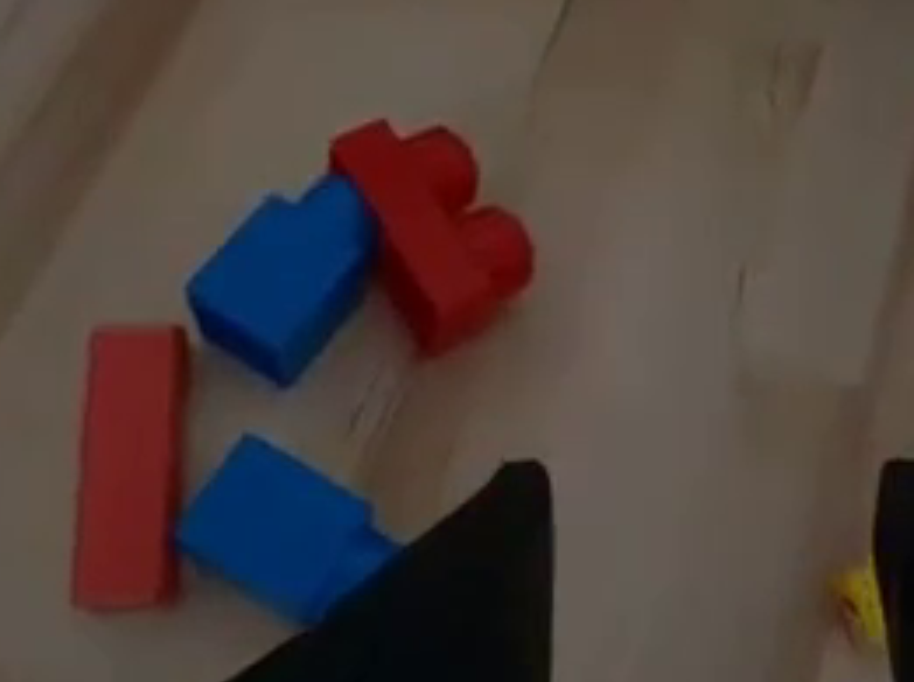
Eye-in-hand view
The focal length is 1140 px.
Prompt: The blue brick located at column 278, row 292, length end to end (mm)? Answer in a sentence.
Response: Along its longest axis, the blue brick located at column 278, row 292 measures 56 mm.

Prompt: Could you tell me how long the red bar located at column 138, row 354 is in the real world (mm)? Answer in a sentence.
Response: The actual length of the red bar located at column 138, row 354 is close to 77 mm.

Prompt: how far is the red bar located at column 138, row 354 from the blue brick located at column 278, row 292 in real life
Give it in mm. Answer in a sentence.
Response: The direct distance between the blue brick located at column 278, row 292 and the red bar located at column 138, row 354 works out to 44 mm.

